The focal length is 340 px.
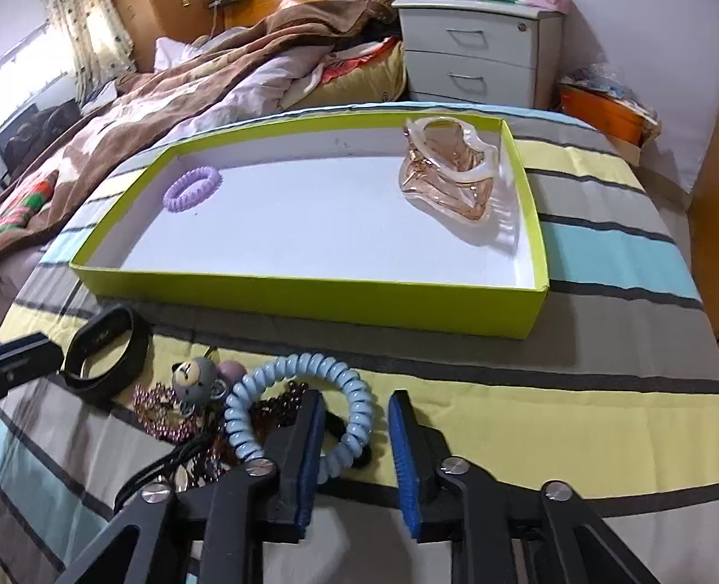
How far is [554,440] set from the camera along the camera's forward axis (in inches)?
4.14

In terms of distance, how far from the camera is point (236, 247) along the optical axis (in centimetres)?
19.6

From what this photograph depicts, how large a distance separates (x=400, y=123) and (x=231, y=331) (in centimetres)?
17.5

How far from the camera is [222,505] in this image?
0.06 meters

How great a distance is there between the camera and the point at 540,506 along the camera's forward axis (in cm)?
6.0

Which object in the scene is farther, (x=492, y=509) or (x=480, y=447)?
(x=480, y=447)

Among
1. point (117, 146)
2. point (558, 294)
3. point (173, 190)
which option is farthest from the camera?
point (117, 146)

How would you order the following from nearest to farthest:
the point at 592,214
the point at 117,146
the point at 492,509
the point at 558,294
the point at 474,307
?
the point at 492,509 → the point at 474,307 → the point at 558,294 → the point at 592,214 → the point at 117,146

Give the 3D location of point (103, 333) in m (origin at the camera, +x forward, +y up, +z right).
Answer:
(0.165, -0.022, -0.156)

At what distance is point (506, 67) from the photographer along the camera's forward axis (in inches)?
27.11

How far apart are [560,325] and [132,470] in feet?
0.69

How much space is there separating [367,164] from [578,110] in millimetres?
996

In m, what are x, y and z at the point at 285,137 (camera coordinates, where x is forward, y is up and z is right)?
(0.244, 0.121, -0.056)

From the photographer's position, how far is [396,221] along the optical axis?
0.619 ft

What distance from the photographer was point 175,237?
0.710 feet

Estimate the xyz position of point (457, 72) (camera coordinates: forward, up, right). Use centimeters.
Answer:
(78.5, 61.5, 27.1)

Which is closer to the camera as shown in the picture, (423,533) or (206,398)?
(423,533)

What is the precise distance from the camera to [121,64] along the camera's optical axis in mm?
1671

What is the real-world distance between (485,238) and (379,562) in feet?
0.52

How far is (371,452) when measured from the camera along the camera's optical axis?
116mm

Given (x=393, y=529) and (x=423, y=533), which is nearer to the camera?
(x=423, y=533)

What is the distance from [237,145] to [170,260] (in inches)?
4.57

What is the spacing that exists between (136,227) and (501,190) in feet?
0.88
